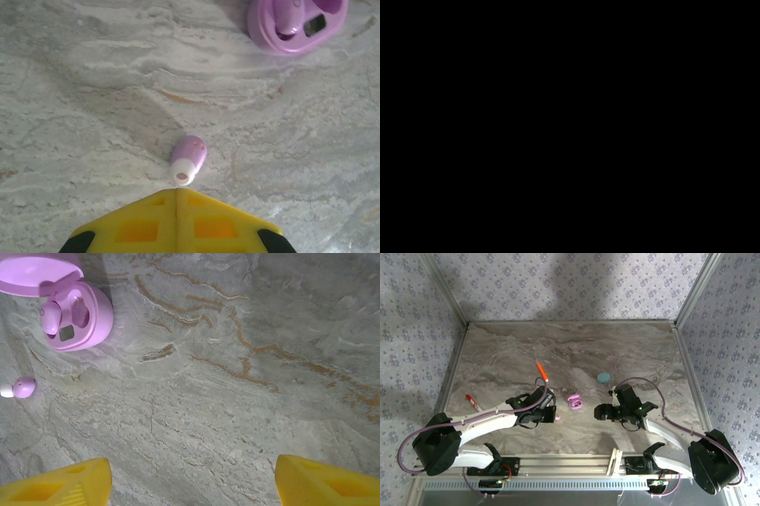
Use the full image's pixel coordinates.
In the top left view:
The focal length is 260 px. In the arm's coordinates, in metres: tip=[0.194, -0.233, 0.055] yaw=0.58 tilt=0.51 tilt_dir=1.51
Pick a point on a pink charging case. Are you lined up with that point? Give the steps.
Pink charging case: pixel (297, 9)
Going straight down, the gripper lands at: (147, 170)
Error right in the image ≈ 0.068 m
Error up in the image ≈ 0.080 m
Image right, in the arm's axes = (cos(yaw), sin(yaw)) = (cos(0.58), sin(0.58)) = (0.836, 0.548)
Image up, in the arm's axes = (-sin(yaw), cos(yaw)) = (-0.548, 0.836)
Move = error right × image right + error up × image up = 0.068 × (0.836, 0.548) + 0.080 × (-0.548, 0.836) = (0.013, 0.104) m
Target = tip + move = (0.194, -0.233) + (0.013, 0.104) = (0.207, -0.129) m
Distance to move = √(0.013² + 0.104²) = 0.105 m
Lined up (within 0.02 m)? 0.105 ≥ 0.02, so no
